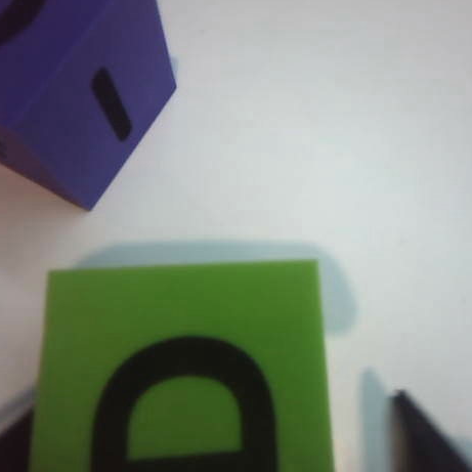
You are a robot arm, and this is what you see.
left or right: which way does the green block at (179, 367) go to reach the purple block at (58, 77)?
Left.
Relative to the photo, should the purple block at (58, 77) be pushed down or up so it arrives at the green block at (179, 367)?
Down.
